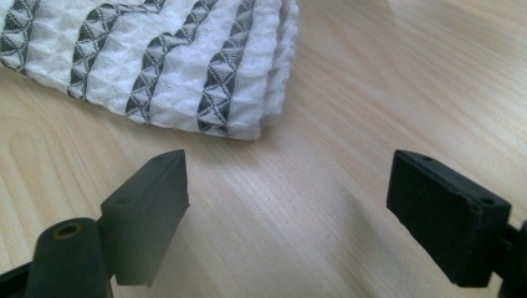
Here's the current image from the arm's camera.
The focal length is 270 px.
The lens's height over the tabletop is 11.3 cm.
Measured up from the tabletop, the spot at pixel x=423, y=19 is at 0.0 cm.
